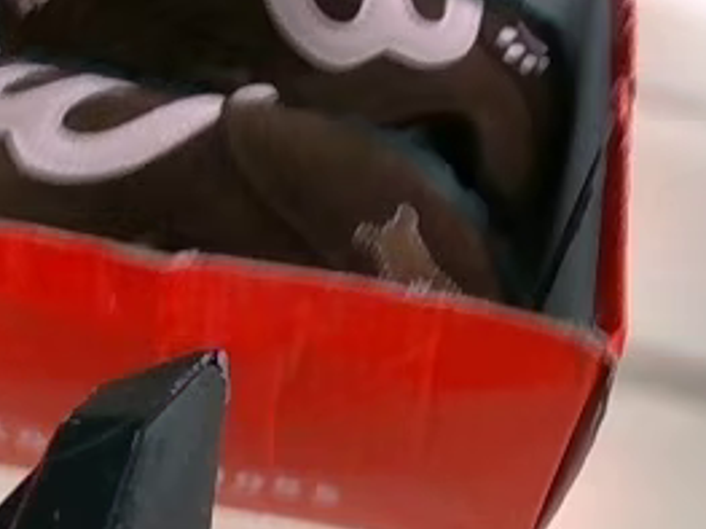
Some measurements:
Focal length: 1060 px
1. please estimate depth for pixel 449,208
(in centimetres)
roughly 22.2 cm
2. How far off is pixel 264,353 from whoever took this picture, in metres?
roughly 0.192 m
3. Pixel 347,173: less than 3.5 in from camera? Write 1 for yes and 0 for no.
0
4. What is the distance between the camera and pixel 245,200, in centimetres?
roughly 22.2 cm
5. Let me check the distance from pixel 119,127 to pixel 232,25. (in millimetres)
roughly 57 mm
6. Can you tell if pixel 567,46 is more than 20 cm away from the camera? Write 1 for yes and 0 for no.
1
